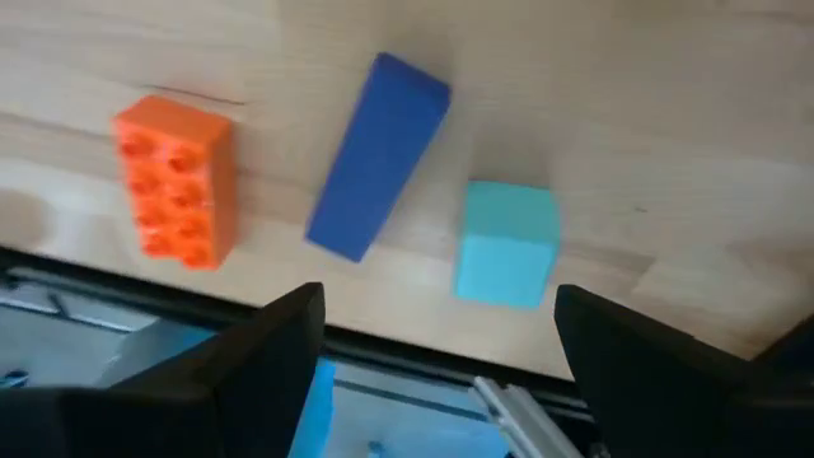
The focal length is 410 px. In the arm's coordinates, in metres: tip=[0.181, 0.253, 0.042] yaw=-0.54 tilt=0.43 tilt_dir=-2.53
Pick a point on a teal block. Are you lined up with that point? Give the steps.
Teal block: pixel (510, 237)
Spot straight below the gripper: (456, 218)
Offset right in the picture ≈ 0.016 m
Offset up in the picture ≈ 0.003 m
Picture right, in the arm's axes = (cos(yaw), sin(yaw)) = (cos(-0.54), sin(-0.54)) = (0.858, -0.514)
Picture up, in the arm's axes = (-sin(yaw), cos(yaw)) = (0.514, 0.858)
Move = offset right × picture right + offset up × picture up = 0.016 × (0.858, -0.514) + 0.003 × (0.514, 0.858) = (0.015, -0.006) m
Goal = tip + move = (0.181, 0.253) + (0.015, -0.006) = (0.196, 0.247) m
Length of the move = √(0.015² + (-0.006)²) = 0.016 m
Lined up (within 0.02 m)? 0.016 < 0.02, so yes
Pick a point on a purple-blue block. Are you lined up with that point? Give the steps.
Purple-blue block: pixel (402, 106)
Spot straight below the gripper: (456, 218)
Offset right in the picture ≈ -0.020 m
Offset up in the picture ≈ 0.033 m
Picture right, in the arm's axes = (cos(yaw), sin(yaw)) = (cos(-0.54), sin(-0.54)) = (0.858, -0.514)
Picture up, in the arm's axes = (-sin(yaw), cos(yaw)) = (0.514, 0.858)
Move = offset right × picture right + offset up × picture up = -0.020 × (0.858, -0.514) + 0.033 × (0.514, 0.858) = (0.000, 0.039) m
Goal = tip + move = (0.181, 0.253) + (0.000, 0.039) = (0.181, 0.292) m
Length of the move = √(0.000² + 0.039²) = 0.039 m
Lined up (within 0.02 m)? 0.039 ≥ 0.02, so no
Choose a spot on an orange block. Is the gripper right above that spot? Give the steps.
Orange block: pixel (173, 138)
Spot straight below the gripper: (456, 218)
Offset right in the picture ≈ -0.091 m
Offset up in the picture ≈ 0.020 m
Picture right, in the arm's axes = (cos(yaw), sin(yaw)) = (cos(-0.54), sin(-0.54)) = (0.858, -0.514)
Picture up, in the arm's axes = (-sin(yaw), cos(yaw)) = (0.514, 0.858)
Move = offset right × picture right + offset up × picture up = -0.091 × (0.858, -0.514) + 0.020 × (0.514, 0.858) = (-0.068, 0.064) m
Goal = tip + move = (0.181, 0.253) + (-0.068, 0.064) = (0.113, 0.317) m
Length of the move = √((-0.068)² + 0.064²) = 0.093 m
Lined up (within 0.02 m)? 0.093 ≥ 0.02, so no
